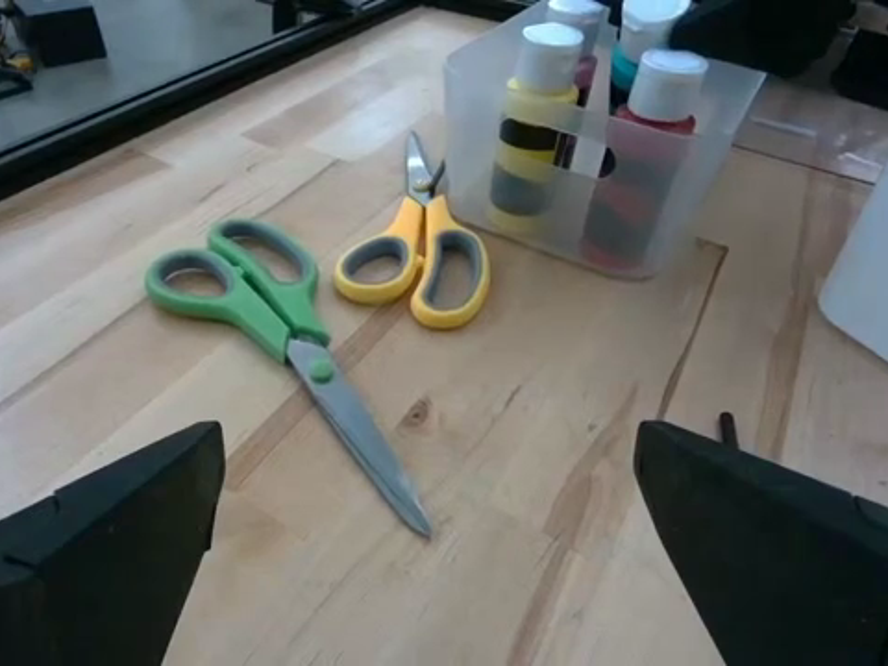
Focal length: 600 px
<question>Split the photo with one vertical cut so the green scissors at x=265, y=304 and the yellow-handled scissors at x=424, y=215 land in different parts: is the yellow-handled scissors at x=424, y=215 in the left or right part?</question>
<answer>right</answer>
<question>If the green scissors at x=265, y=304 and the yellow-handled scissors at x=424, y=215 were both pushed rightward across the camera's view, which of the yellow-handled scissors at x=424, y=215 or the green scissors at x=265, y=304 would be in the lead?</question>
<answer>the yellow-handled scissors</answer>
